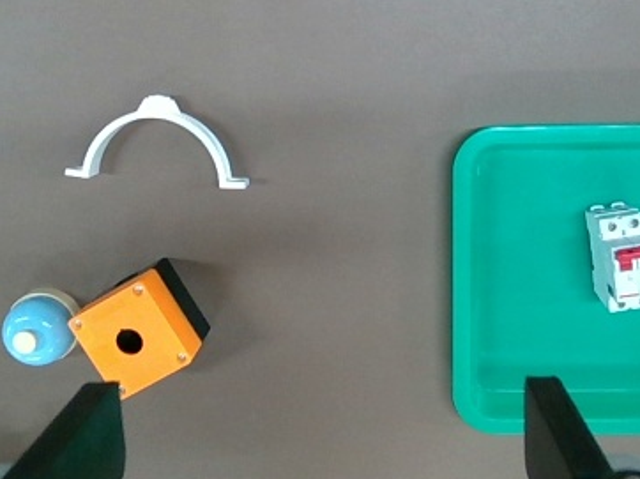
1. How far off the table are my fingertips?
16.2 in
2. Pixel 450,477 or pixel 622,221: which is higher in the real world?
pixel 622,221
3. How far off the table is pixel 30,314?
1.6 in
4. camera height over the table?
22.2 in
